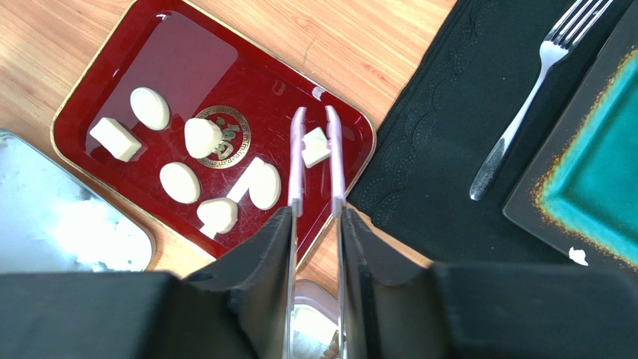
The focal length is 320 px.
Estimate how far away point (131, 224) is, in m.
0.277
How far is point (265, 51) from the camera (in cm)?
27.4
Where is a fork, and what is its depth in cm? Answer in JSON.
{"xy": [553, 53], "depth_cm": 27.3}
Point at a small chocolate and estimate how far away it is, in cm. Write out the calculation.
Pixel: (315, 147)
Opposite edges: (307, 133), (320, 161)
Span in the image = sqrt((320 - 307)^2 + (161 - 133)^2) = 31 px
True span: about 2.5 cm
Distance from the camera = focal length * true span / span in the image = 320 * 2.5 / 31 = 25.8 cm
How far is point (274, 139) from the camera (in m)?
0.279
